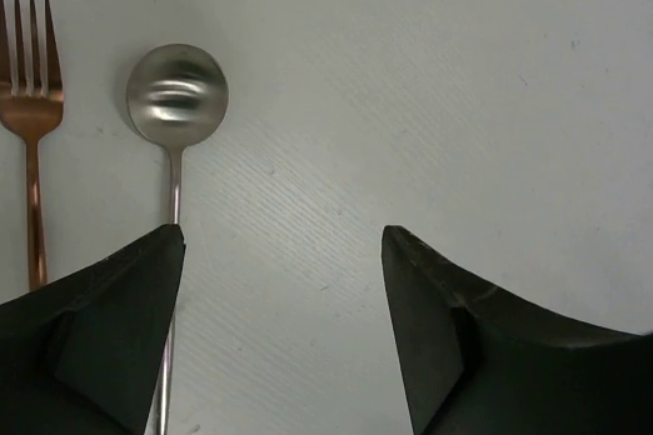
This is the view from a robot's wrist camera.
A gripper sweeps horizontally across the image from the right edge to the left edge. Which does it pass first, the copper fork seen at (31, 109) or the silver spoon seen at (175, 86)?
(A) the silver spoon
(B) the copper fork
(A) the silver spoon
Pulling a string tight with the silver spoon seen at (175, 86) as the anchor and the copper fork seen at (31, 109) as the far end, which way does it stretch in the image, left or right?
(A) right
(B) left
(B) left
